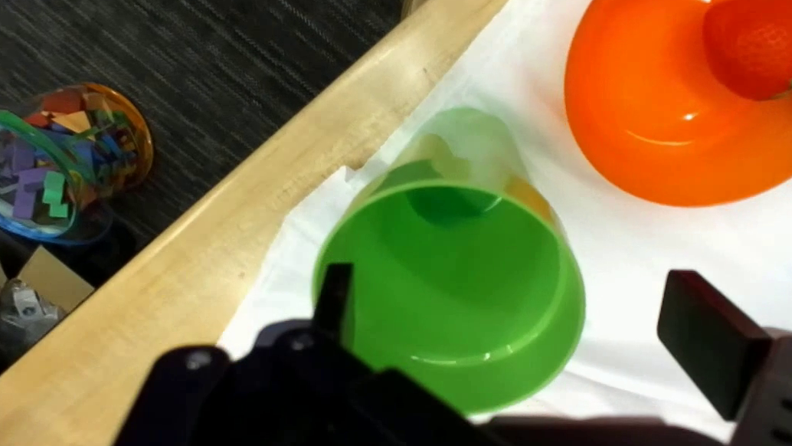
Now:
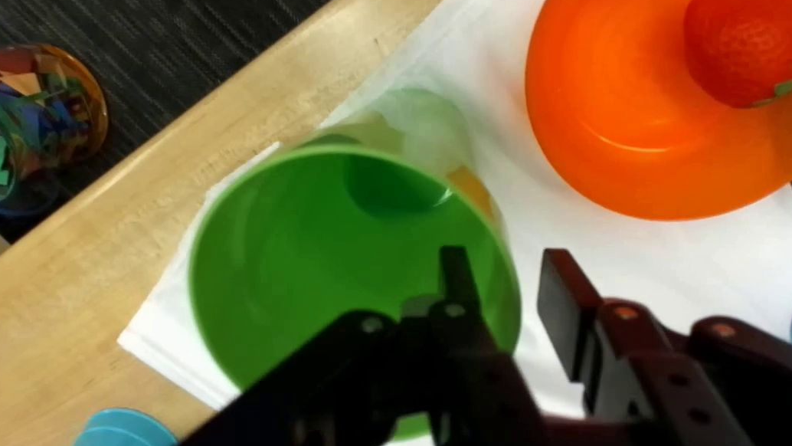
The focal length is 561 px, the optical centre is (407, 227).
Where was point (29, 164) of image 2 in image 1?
[86, 196]
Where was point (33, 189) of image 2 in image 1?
[90, 219]
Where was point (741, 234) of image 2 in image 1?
[773, 212]
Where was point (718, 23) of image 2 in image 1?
[735, 29]
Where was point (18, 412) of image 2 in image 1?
hidden
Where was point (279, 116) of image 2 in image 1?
[343, 143]
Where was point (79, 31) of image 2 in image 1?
[119, 66]
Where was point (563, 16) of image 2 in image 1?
[593, 34]
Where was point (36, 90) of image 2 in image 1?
[86, 126]
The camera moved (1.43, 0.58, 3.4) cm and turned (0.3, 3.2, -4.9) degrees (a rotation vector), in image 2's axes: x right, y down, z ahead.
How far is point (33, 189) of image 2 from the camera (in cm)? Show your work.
Same point in image 1: (90, 219)
Lens distortion: small
With the camera's turn undone = (90, 219) rotated by (-0.3, -3.2, 4.9) degrees = (49, 192)
Shift in x = 49 - 33 = 16 px
Pixels from centre = 49 - 407 = -358 px
Depth = (focal length × move right - pixels from centre × move ahead) / shift = (561 × 1.43 - (-358) × 3.4) / 16 = (802.23 - (-1217.2)) / 16 = 2019.43 / 16 = 126.2 cm
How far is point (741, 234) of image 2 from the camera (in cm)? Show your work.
Same point in image 1: (773, 212)
Lens distortion: small
With the camera's turn undone = (773, 212) rotated by (-0.3, -3.2, 4.9) degrees = (730, 244)
Shift in x = 730 - 741 = -11 px
Pixels from centre = 730 - 407 = 323 px
Depth = (focal length × move right - pixels from centre × move ahead) / shift = (561 × 1.43 - 323 × 3.4) / (-11) = (802.23 - 1098.2) / (-11) = -295.97 / (-11) = 26.9 cm
